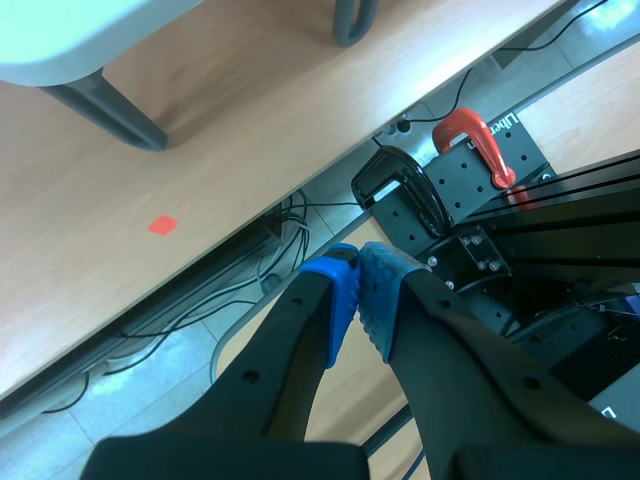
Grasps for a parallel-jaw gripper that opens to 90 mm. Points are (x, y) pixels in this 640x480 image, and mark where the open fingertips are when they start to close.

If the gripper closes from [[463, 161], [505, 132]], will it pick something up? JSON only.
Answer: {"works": true}

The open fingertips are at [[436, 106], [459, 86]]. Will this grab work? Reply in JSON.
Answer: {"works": false, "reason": "misses"}

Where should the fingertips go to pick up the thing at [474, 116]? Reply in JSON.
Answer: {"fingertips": [[470, 156], [499, 139]]}

